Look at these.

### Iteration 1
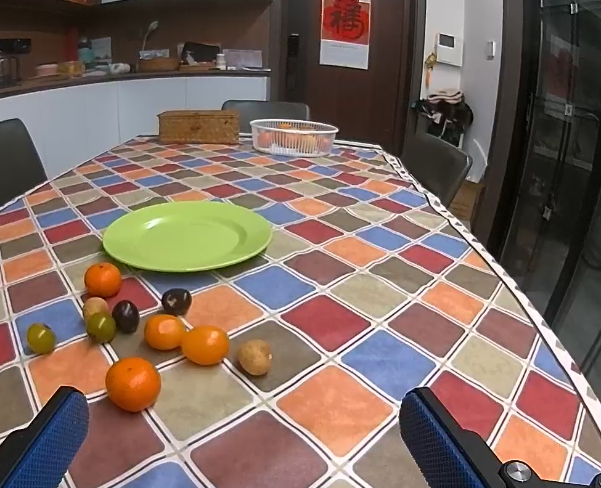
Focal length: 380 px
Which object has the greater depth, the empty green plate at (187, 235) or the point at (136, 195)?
the point at (136, 195)
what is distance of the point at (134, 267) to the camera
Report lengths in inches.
Its depth is about 16.2 inches.

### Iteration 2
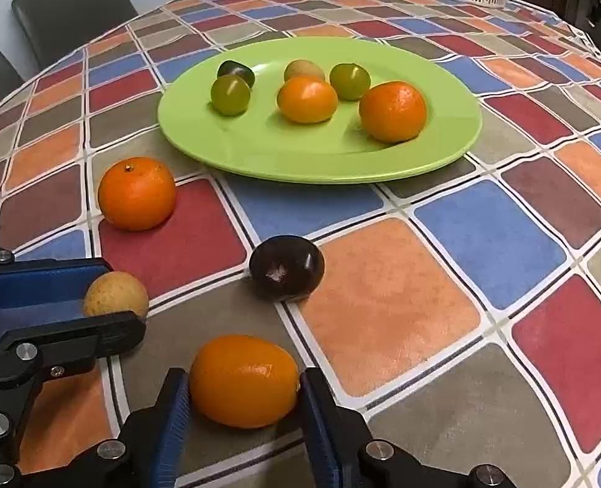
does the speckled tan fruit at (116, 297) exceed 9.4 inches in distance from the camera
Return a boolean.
False
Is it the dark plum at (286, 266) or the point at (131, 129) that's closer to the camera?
The dark plum at (286, 266) is nearer.
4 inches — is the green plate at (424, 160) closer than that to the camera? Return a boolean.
False
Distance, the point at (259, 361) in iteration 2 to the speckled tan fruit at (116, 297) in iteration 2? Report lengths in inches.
They're about 2.5 inches apart.
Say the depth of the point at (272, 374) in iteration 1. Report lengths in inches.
I'd say 11.3 inches.
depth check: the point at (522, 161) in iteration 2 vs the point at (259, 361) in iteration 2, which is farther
The farther one is the point at (522, 161) in iteration 2.
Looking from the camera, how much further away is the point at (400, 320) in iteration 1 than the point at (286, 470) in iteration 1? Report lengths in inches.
Just about 6.5 inches.
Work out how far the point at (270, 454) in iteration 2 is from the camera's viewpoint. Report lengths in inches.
4.4 inches or so.
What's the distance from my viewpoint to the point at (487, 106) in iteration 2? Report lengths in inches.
I'd estimate 10.7 inches.
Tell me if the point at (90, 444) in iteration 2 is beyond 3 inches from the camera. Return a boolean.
True
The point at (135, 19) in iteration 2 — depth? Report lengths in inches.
Roughly 21.7 inches.
